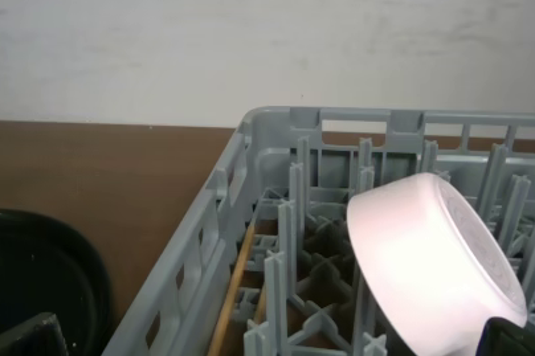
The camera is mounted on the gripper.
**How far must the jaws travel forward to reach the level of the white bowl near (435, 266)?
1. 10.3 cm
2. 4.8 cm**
1

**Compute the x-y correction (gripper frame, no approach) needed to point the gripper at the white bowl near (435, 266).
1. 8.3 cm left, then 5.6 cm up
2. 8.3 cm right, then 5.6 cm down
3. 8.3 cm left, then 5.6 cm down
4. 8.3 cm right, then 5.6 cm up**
2

